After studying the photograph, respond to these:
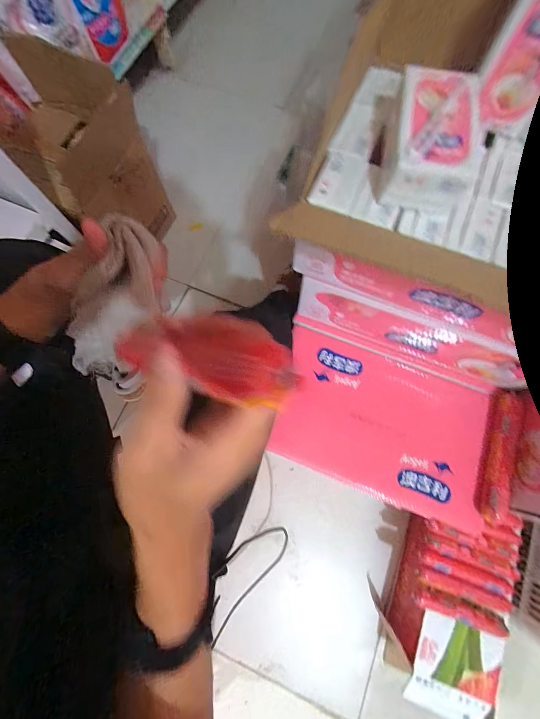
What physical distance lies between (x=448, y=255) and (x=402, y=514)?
2.183 feet

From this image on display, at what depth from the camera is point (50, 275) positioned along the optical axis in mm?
290

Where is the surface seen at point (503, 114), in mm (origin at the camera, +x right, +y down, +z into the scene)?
(220, -232, 274)

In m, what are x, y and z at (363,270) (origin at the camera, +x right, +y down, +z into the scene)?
(0.103, -0.098, 0.318)

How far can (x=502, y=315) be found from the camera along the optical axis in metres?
0.29

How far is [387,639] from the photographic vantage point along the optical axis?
64.3cm

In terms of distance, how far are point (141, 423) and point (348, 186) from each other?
0.27 m

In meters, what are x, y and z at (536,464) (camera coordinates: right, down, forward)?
(0.338, 0.134, 0.369)

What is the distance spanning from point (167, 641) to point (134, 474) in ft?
0.39

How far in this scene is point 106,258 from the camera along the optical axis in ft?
0.79

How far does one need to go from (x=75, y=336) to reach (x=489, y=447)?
1.816 feet

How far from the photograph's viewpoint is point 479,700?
528 mm

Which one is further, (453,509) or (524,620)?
(524,620)

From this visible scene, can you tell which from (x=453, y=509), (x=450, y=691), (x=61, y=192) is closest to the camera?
(x=453, y=509)

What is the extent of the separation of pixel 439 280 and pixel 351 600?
750 millimetres

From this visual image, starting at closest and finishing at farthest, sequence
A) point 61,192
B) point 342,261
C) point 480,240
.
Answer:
point 480,240 → point 342,261 → point 61,192

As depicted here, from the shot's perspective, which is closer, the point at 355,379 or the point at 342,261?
the point at 342,261

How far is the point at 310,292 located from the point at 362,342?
0.13 m

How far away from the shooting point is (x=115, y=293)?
258 mm

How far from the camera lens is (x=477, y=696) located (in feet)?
1.73

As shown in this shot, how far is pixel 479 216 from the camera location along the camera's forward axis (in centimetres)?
26.0

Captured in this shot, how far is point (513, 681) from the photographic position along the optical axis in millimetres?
632

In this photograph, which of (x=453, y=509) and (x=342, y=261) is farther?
(x=453, y=509)
